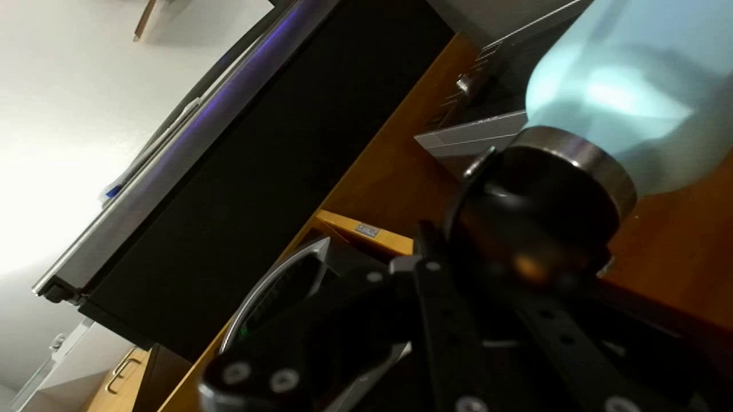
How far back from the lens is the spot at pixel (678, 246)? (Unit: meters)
About 0.354 m from the camera.
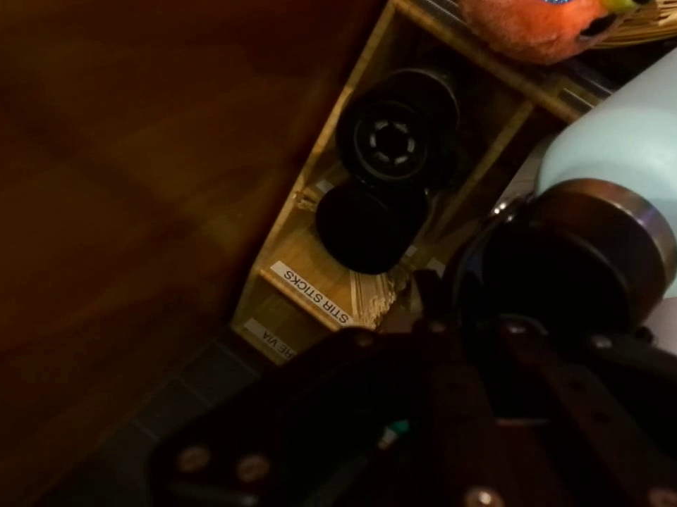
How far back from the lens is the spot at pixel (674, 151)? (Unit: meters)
About 0.153 m from the camera.
